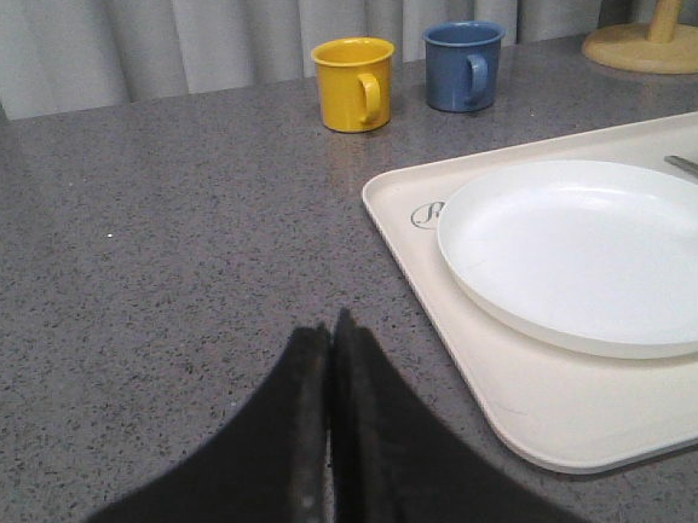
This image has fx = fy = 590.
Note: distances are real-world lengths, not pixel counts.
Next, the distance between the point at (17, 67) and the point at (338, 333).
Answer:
64.1 centimeters
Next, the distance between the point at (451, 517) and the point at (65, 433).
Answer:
27.9 centimeters
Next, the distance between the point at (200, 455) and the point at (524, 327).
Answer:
27.0 centimeters
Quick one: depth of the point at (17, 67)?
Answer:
61.9 centimeters
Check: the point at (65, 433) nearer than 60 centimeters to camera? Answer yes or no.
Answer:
Yes
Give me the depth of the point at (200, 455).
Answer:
7.4 centimeters
